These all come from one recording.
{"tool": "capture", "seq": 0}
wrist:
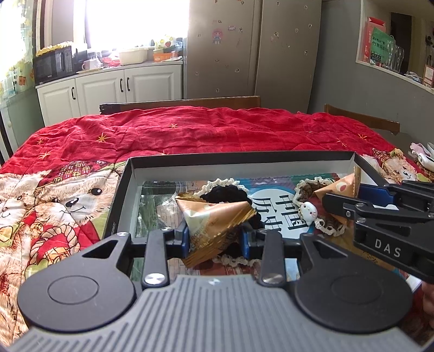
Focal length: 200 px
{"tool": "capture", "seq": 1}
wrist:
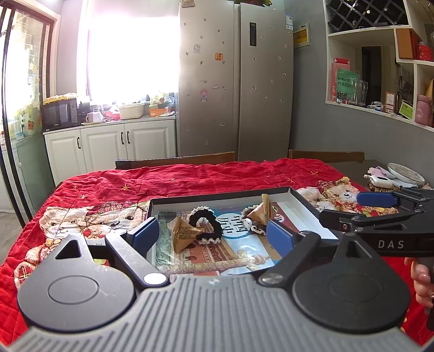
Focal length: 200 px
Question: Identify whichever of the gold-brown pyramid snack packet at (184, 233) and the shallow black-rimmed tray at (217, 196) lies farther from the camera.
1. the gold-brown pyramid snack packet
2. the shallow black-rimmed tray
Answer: 2. the shallow black-rimmed tray

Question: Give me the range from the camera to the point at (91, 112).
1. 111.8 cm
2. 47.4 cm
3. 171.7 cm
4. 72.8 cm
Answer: 3. 171.7 cm

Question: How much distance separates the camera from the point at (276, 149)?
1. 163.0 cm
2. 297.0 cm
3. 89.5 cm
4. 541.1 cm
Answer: 1. 163.0 cm

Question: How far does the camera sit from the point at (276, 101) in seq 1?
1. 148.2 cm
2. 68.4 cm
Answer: 1. 148.2 cm

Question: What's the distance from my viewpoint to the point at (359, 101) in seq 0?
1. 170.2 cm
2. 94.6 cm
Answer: 2. 94.6 cm

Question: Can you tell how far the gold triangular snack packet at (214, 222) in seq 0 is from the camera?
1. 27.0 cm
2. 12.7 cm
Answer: 2. 12.7 cm

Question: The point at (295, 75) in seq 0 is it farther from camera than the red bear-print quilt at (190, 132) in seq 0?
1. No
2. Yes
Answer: 2. Yes

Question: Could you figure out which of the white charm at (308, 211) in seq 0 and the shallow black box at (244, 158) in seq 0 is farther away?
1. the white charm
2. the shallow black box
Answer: 2. the shallow black box

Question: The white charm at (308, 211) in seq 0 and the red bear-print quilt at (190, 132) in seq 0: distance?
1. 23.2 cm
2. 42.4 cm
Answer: 1. 23.2 cm

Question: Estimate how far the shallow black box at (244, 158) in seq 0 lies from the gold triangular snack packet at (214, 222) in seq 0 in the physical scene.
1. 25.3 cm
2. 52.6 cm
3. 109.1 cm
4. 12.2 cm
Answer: 4. 12.2 cm

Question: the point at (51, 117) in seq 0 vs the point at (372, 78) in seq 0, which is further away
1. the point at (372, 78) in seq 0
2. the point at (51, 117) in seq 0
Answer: 2. the point at (51, 117) in seq 0

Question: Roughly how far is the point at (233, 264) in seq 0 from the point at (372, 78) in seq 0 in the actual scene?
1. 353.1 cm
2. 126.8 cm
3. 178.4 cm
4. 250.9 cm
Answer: 2. 126.8 cm

